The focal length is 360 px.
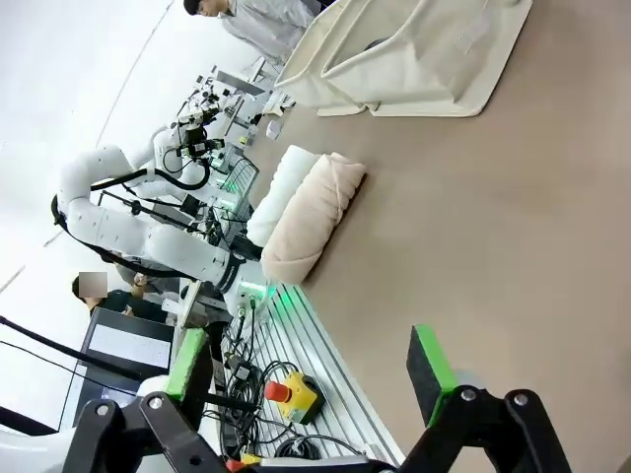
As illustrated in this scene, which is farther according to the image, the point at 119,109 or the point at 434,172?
the point at 119,109

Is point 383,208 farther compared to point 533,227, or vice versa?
point 383,208

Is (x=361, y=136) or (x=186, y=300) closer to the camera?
(x=361, y=136)

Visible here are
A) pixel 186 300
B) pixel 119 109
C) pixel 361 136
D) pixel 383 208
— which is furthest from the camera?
pixel 119 109

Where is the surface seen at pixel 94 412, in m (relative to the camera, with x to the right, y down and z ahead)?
(-0.064, 0.049, 0.081)

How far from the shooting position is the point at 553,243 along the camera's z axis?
0.24 meters

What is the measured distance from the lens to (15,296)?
9.586 ft

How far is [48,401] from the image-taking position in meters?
2.39

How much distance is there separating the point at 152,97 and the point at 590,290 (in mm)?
5449

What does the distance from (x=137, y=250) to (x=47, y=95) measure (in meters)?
4.98

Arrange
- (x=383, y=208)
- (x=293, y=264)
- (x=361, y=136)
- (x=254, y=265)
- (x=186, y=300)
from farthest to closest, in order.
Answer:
1. (x=186, y=300)
2. (x=254, y=265)
3. (x=361, y=136)
4. (x=293, y=264)
5. (x=383, y=208)

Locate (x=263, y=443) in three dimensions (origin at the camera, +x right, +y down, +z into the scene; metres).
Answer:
(-0.123, 0.464, 0.733)

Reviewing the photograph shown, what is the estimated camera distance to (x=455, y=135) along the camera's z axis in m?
0.40

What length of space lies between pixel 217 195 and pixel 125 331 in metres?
1.07

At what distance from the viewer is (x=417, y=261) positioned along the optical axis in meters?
0.37

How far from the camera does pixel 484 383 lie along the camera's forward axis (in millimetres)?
247

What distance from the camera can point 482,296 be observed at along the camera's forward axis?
28.4 cm

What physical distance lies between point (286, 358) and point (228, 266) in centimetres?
34.6

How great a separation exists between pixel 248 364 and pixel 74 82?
16.985 ft

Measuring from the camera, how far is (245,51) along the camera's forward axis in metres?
4.64

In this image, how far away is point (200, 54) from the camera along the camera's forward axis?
4.49 metres

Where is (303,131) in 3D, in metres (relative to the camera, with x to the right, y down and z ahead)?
(-0.037, -0.305, 0.942)

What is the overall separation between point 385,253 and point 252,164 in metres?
1.97
